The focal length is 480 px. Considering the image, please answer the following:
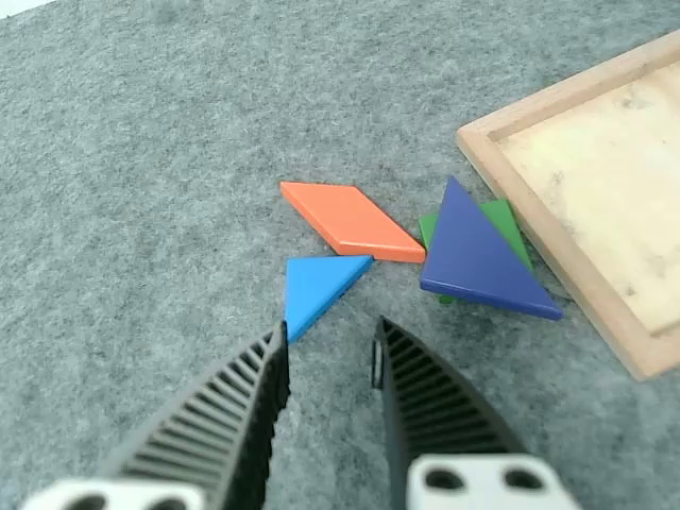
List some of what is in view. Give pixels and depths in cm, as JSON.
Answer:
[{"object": "orange parallelogram", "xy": [351, 220], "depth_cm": 18.7}, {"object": "dark blue triangle", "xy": [478, 260], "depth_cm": 16.3}, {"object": "small blue triangle", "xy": [317, 289], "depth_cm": 17.8}]

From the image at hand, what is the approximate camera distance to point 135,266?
19.4 centimetres

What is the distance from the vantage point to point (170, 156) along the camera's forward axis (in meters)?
0.220

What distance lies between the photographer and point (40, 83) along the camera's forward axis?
251 millimetres

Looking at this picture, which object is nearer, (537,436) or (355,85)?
(537,436)

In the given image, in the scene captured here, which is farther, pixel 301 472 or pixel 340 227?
pixel 340 227

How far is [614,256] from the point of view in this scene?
16.8 centimetres

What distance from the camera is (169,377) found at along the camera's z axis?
171mm

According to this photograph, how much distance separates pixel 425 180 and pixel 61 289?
153mm

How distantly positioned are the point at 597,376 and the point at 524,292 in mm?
35

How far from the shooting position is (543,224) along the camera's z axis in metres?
0.178

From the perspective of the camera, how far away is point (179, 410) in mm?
93

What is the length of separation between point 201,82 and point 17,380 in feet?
0.501

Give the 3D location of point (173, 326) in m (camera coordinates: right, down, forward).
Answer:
(-0.058, 0.029, 0.180)

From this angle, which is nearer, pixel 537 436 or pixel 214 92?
pixel 537 436

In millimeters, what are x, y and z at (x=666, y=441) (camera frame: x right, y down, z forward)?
(102, 58, 145)

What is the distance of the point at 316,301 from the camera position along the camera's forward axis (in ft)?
0.575

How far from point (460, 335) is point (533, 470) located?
0.094 meters
